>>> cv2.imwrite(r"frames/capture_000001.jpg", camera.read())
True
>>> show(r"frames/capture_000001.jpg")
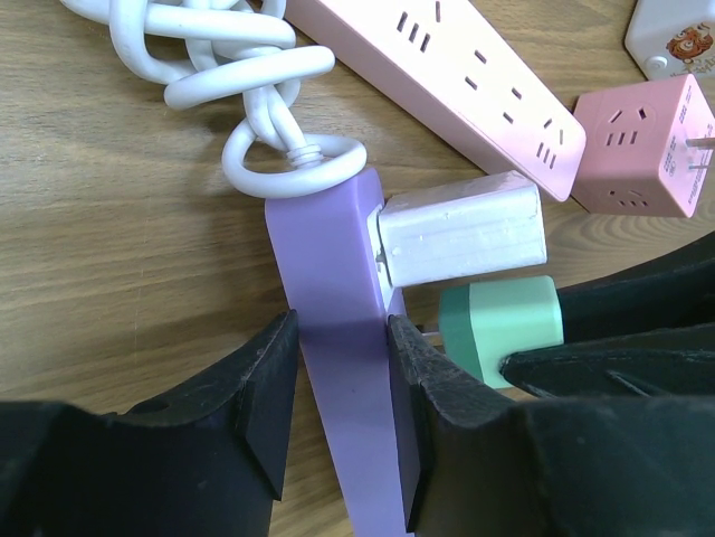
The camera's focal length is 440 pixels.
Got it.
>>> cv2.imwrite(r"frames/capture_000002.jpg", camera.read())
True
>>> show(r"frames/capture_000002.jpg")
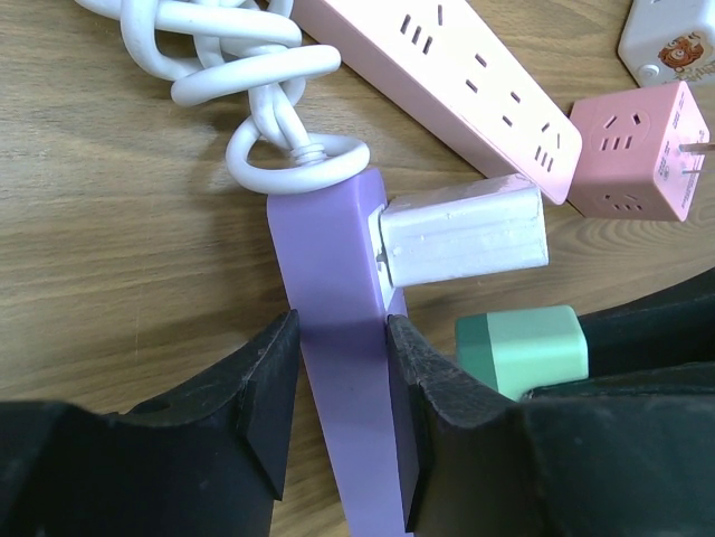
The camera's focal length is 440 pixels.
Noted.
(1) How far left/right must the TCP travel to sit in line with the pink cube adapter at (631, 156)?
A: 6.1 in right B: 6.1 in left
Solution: A
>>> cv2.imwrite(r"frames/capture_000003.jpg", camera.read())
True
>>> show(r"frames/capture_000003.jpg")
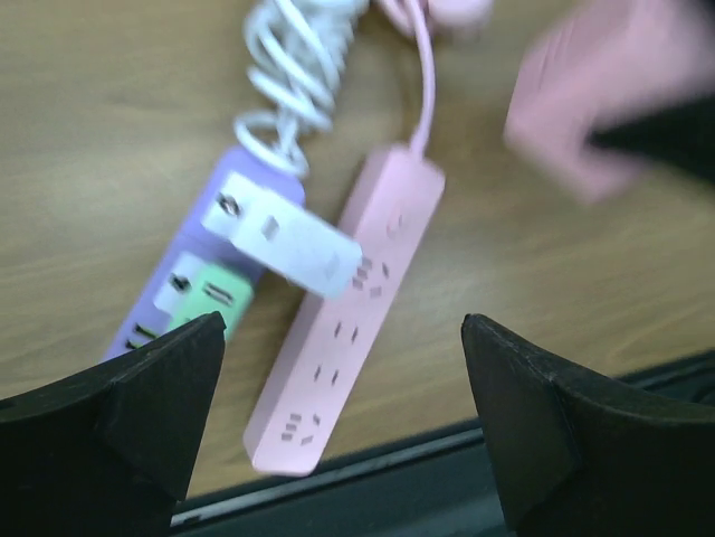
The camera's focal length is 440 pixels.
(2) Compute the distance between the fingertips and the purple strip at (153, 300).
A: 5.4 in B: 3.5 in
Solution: A
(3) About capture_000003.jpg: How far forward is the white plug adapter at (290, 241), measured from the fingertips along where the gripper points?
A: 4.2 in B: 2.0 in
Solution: B
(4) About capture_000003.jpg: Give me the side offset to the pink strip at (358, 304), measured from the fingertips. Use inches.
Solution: 0.2 in right
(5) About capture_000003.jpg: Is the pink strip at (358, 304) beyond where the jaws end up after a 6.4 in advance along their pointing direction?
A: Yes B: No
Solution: B
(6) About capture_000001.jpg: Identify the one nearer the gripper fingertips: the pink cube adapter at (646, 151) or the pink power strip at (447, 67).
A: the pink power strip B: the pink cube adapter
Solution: A
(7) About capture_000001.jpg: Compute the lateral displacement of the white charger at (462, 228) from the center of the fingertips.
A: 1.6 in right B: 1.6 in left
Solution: A
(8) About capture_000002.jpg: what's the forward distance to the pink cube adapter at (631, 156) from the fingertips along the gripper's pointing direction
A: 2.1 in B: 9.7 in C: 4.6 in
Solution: C
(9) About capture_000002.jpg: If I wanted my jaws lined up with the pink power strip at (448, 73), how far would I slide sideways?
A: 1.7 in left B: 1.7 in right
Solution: B
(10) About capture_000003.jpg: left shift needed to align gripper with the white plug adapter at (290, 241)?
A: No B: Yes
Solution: B
